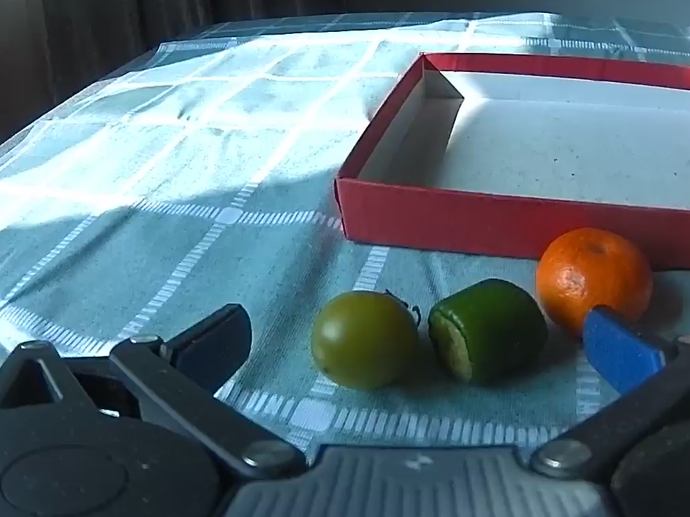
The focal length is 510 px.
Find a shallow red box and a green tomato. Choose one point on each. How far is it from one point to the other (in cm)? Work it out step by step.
Shallow red box: pixel (486, 152), depth ≈ 30.0 cm
Green tomato: pixel (365, 336), depth ≈ 15.2 cm
Gap across the image ≈ 8.8 cm
Depth gap = 30.0 - 15.2 = 14.8 cm
Distance = √(gap across the image² + depth gap²) = √(8.8² + 14.8²) = 17.2 cm
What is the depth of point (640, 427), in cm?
6.4
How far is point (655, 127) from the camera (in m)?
0.319
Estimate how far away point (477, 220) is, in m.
0.211
